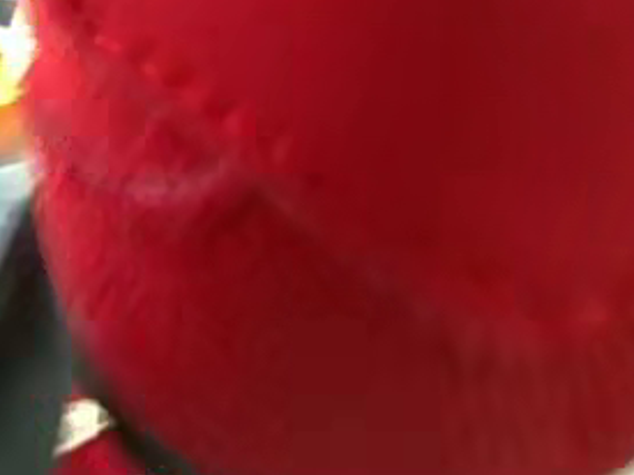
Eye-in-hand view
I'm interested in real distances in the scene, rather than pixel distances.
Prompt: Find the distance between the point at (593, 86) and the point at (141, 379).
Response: distance from the point at (593, 86) to the point at (141, 379) is roughly 37 millimetres

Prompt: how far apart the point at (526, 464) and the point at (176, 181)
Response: The point at (526, 464) and the point at (176, 181) are 31 millimetres apart.

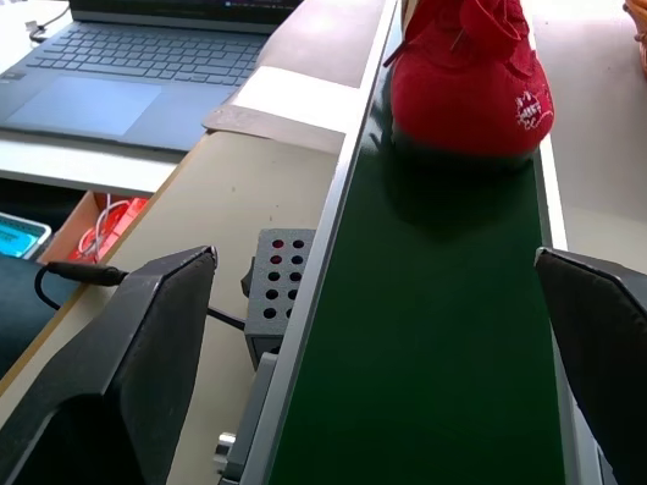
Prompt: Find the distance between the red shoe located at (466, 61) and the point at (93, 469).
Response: distance from the red shoe located at (466, 61) to the point at (93, 469) is roughly 193 millimetres

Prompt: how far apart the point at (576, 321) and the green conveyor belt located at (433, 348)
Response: The point at (576, 321) and the green conveyor belt located at (433, 348) are 58 millimetres apart.

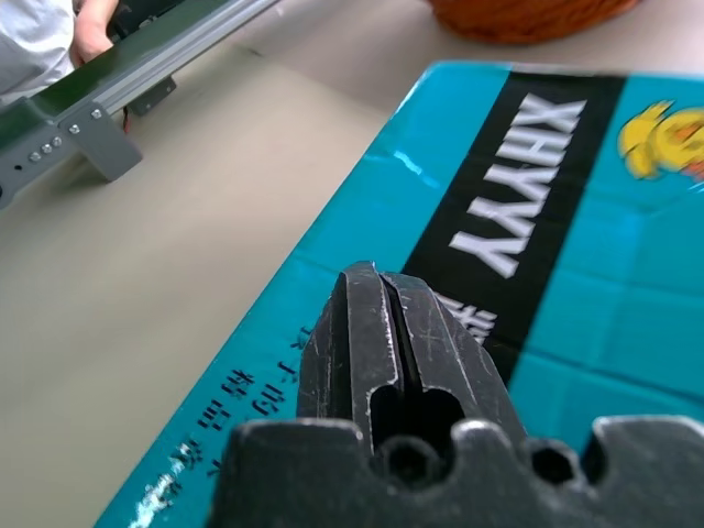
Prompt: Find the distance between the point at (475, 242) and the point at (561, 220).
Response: distance from the point at (475, 242) to the point at (561, 220) is roughly 27 millimetres

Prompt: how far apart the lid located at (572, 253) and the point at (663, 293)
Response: The lid located at (572, 253) and the point at (663, 293) are 25 millimetres apart.

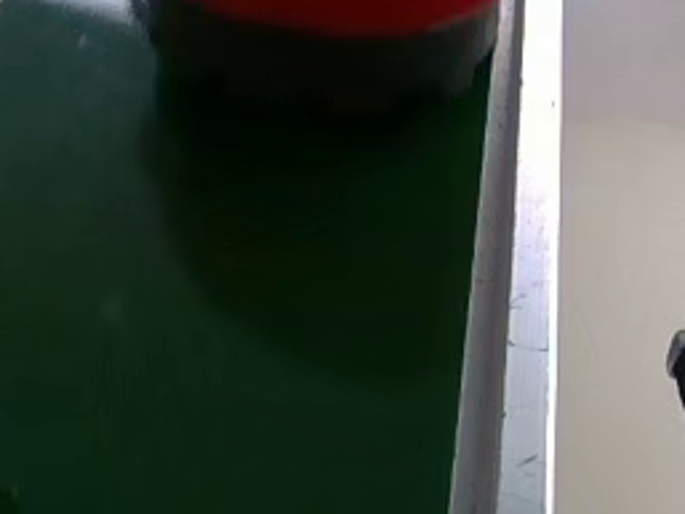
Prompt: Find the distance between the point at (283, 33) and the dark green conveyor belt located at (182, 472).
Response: distance from the point at (283, 33) to the dark green conveyor belt located at (182, 472) is roughly 75 millimetres

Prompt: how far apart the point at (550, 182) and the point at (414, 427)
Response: The point at (550, 182) and the point at (414, 427) are 49 millimetres apart.

